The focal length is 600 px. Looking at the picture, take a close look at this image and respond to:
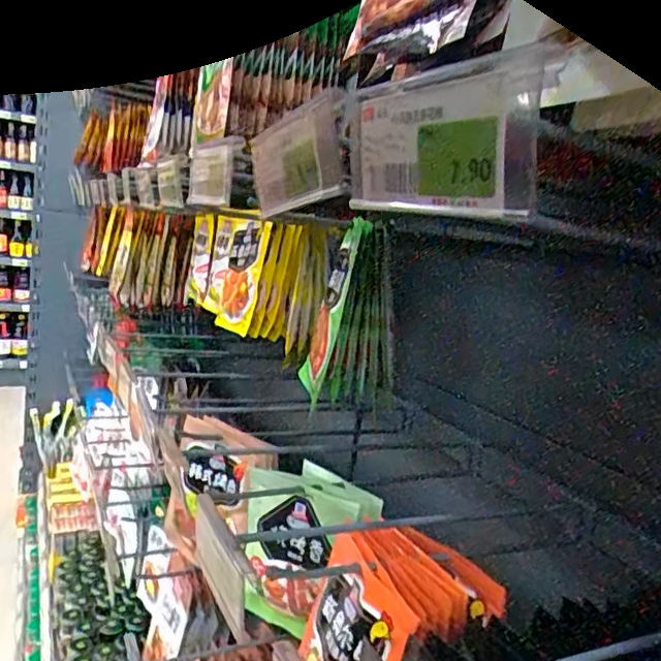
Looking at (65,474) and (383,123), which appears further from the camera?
(65,474)

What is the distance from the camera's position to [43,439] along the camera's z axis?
1671mm

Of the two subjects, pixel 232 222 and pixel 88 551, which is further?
pixel 88 551

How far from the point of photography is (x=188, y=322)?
1073 millimetres

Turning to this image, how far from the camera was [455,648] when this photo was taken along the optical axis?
373 mm

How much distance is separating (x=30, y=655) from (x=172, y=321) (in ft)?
2.375

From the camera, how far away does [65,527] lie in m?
1.277

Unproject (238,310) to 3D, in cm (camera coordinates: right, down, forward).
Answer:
(-11.3, -2.5, 73.6)

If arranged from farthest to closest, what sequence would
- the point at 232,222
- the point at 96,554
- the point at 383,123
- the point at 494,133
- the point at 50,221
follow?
the point at 50,221, the point at 96,554, the point at 232,222, the point at 383,123, the point at 494,133

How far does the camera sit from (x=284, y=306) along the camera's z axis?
73.2 cm

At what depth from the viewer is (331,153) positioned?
0.271 metres

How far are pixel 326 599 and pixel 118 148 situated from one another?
3.764 feet

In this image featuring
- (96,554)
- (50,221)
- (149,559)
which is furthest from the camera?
(50,221)

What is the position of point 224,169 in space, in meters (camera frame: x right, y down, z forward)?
(-0.070, -0.107, 0.401)

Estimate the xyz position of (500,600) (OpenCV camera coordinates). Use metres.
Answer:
(0.118, 0.188, 0.420)

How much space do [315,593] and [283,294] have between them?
0.335 m

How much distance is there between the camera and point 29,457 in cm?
174.9

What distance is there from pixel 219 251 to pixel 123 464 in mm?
558

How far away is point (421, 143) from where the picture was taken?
0.662 ft

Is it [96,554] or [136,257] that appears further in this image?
[96,554]

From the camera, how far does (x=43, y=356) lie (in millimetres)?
1682

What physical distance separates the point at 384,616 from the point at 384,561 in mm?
42

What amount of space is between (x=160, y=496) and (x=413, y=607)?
2.438 feet
